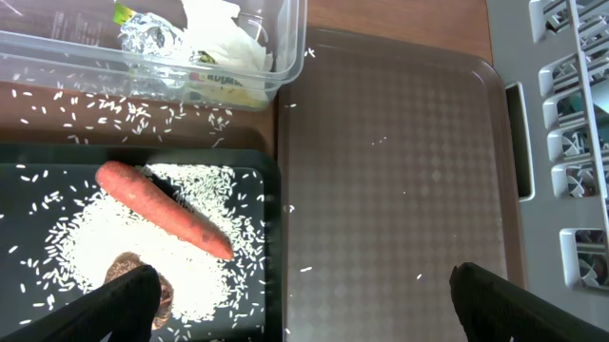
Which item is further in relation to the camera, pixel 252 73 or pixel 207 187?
pixel 207 187

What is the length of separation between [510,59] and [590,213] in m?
0.213

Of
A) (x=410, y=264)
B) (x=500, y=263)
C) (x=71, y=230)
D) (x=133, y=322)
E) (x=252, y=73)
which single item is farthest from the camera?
(x=500, y=263)

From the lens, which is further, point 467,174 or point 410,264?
point 467,174

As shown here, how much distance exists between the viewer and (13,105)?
26.7 cm

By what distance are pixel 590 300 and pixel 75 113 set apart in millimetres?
526

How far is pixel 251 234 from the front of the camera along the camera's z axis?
29.9 cm

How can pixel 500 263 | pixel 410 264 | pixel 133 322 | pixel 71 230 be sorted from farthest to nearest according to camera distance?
pixel 500 263, pixel 410 264, pixel 71 230, pixel 133 322

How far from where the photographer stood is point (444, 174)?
1.213 feet

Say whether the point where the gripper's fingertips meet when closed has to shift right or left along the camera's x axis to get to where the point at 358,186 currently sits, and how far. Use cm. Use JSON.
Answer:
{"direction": "right", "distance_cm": 5.7}

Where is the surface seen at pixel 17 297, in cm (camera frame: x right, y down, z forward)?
(-23.0, 10.1, 24.3)

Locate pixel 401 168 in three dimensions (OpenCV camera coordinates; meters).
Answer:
(0.108, -0.003, 0.355)

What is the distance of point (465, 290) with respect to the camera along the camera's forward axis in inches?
3.49

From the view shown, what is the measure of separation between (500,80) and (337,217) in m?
0.291

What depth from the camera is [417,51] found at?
38.6 centimetres

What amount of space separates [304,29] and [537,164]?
0.317 m

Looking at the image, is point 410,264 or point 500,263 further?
point 500,263

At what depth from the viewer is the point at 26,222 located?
25.2cm

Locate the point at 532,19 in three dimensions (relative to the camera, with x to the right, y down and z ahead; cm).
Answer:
(28.0, -18.9, 37.9)

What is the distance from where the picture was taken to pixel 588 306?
1.005 feet

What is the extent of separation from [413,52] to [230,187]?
27.7 cm

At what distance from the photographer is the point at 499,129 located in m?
0.397

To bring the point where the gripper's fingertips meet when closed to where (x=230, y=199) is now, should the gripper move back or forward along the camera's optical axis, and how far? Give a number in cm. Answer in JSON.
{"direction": "forward", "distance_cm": 20.3}

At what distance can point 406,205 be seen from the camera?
1.145ft

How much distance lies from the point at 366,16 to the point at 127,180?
326 millimetres

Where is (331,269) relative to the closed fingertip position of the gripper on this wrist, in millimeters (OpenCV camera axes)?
(26, 66, 219)

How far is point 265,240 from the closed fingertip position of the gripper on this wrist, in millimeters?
212
